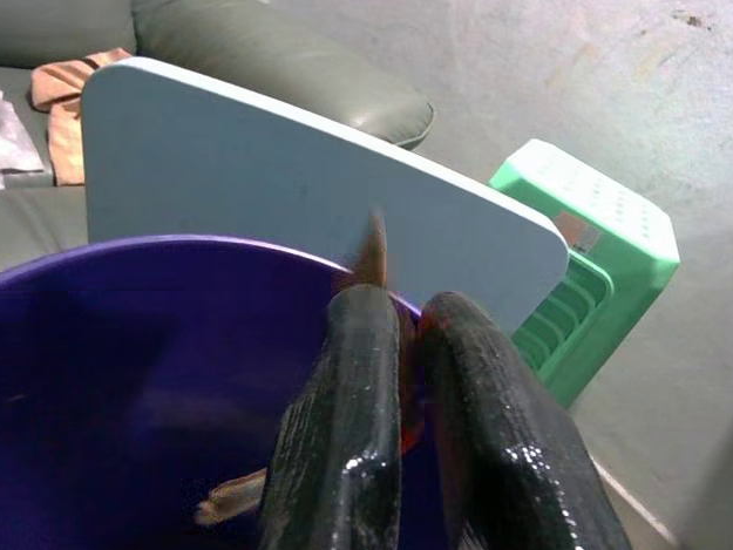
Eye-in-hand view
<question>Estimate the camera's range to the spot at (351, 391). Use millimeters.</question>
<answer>62mm</answer>
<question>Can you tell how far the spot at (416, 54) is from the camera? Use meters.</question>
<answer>1.041m</answer>
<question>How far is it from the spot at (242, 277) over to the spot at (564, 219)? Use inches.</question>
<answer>18.1in</answer>
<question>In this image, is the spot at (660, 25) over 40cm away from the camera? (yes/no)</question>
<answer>yes</answer>
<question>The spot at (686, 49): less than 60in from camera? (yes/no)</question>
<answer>yes</answer>
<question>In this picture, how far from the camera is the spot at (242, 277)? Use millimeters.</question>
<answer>286mm</answer>
